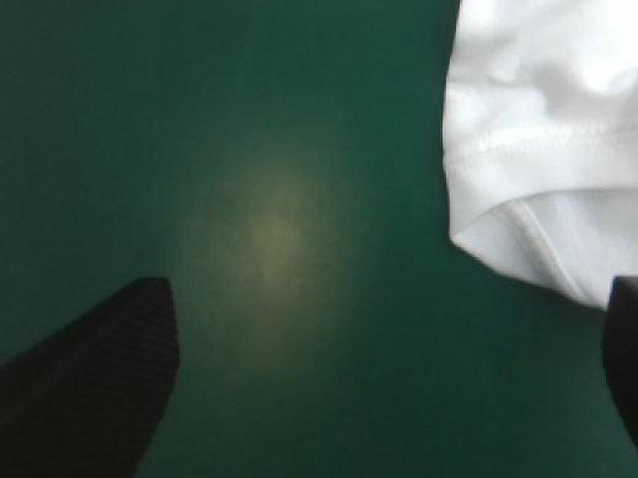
Which way, and how far, should the hand shift sideways to be centered on the T-shirt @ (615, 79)?
Probably 7.8 centimetres right.
